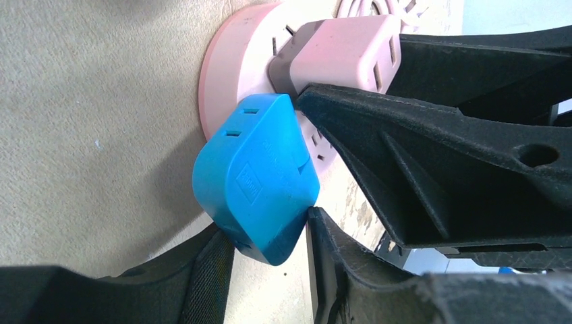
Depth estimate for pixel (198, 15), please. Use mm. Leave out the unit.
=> 130
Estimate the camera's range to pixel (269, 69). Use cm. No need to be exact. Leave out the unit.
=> 13
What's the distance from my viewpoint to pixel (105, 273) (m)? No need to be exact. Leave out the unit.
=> 0.12
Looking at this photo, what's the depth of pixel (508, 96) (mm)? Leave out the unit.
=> 122
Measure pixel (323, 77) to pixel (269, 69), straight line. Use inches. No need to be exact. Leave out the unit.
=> 1
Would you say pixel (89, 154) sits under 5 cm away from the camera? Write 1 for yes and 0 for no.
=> 0
